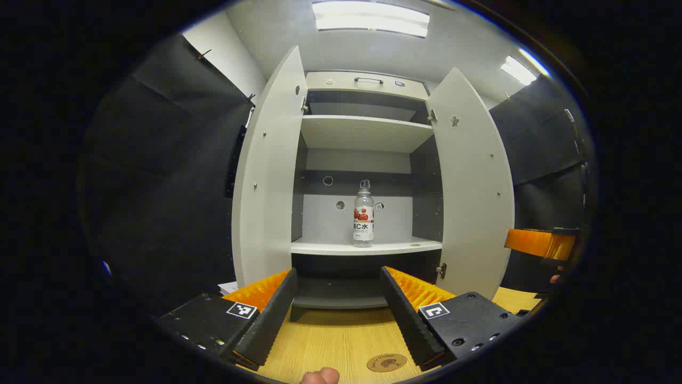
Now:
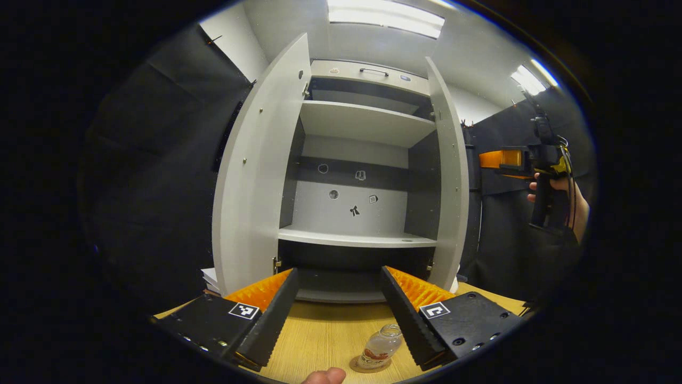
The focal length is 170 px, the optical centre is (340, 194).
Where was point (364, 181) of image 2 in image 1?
[368, 190]
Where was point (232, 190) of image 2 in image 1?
[247, 214]
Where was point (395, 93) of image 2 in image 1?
[391, 100]
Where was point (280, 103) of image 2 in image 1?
[281, 120]
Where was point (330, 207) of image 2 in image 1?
[338, 217]
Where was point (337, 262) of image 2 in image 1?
[349, 270]
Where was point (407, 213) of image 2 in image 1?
[414, 217]
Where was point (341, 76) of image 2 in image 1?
[336, 87]
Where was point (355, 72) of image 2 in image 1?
[350, 82]
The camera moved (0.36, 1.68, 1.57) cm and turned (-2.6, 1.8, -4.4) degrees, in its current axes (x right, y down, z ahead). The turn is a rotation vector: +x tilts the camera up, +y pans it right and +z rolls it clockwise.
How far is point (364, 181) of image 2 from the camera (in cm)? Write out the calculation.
In image 1: (368, 190)
Lens distortion: small
With the camera's turn undone = (368, 190) rotated by (2.6, -1.8, 4.4) degrees = (363, 184)
Parallax in y = 184 - 181 = 3 px, too small to triangulate
Depth ≈ 68.7 cm
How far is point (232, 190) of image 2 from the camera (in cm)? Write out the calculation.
In image 1: (247, 214)
Lens distortion: too large to triangulate
Depth ≈ 17.6 cm
